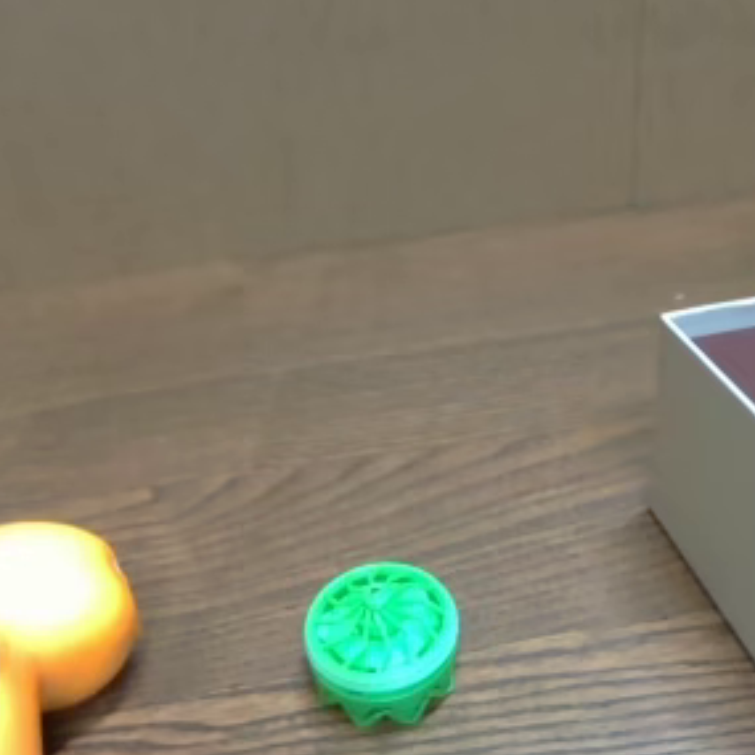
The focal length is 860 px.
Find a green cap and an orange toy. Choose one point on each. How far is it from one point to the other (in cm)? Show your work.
Green cap: at (380, 615), depth ~ 28.4 cm
Orange toy: at (38, 565), depth ~ 27.1 cm
Difference in the image plane ~ 11.0 cm
Depth difference = 28.4 - 27.1 = 1.3 cm
Distance = sqrt(difference in the image plane**2 + depth difference**2) = sqrt(11.0**2 + 1.3**2) = 11.1 cm
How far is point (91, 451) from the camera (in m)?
0.418
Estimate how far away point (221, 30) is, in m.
0.524
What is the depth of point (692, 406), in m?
0.292
